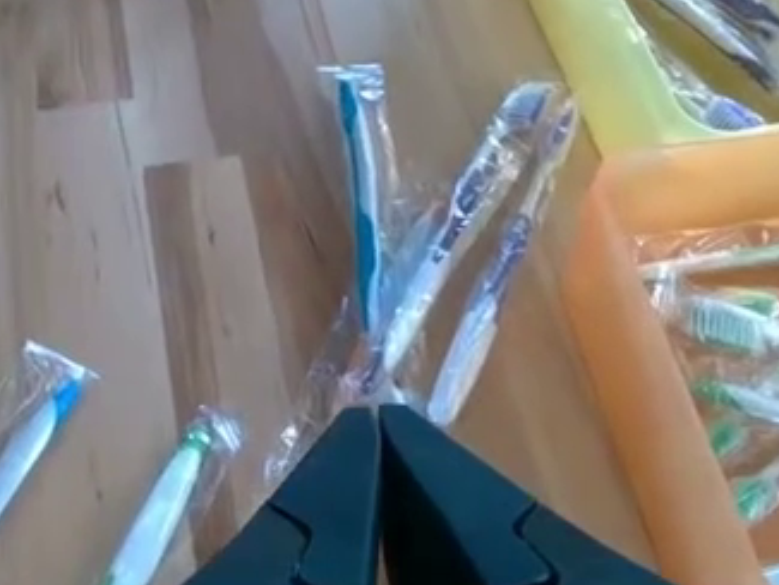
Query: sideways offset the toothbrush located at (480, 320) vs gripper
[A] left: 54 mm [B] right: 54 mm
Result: B
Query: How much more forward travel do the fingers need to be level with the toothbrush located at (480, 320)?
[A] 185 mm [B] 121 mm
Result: A
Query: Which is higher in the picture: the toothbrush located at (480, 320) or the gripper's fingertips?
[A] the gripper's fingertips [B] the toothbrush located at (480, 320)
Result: B
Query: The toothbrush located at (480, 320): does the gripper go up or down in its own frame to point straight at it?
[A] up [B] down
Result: B
